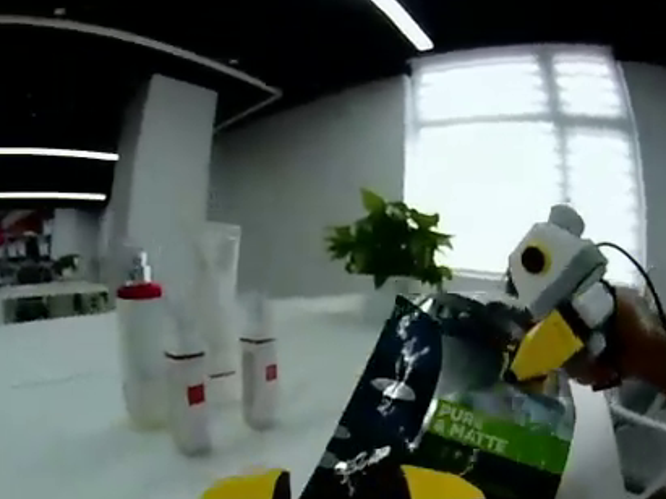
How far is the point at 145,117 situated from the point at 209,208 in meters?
1.669

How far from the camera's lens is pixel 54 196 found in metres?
3.549

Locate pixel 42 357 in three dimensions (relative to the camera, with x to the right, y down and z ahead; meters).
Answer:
(-0.486, 0.149, 0.400)

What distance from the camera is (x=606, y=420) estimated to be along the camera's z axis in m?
0.260

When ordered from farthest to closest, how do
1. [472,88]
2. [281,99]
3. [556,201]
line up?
[281,99]
[472,88]
[556,201]

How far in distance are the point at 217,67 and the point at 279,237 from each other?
5.702 feet

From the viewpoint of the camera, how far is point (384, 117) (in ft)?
8.886

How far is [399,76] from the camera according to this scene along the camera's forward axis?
8.653 ft

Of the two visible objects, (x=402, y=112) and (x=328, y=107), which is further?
(x=328, y=107)

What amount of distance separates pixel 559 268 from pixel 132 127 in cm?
334.6

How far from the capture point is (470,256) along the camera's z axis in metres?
2.259

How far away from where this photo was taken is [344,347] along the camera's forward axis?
60.5 cm

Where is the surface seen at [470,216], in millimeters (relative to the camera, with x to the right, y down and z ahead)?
(956, -259, 2274)

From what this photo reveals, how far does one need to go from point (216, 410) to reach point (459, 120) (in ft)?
8.431

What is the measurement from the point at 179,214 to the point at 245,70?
4.804 feet

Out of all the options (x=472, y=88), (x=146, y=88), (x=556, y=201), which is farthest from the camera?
(x=146, y=88)

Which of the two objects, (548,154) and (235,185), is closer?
(548,154)

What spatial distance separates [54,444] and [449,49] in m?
3.076

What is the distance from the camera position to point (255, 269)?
3479 mm

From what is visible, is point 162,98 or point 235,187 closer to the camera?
point 162,98

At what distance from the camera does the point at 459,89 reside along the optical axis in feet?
7.670

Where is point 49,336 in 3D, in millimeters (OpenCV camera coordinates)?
(-613, 150, 536)

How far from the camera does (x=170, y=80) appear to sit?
2632 millimetres
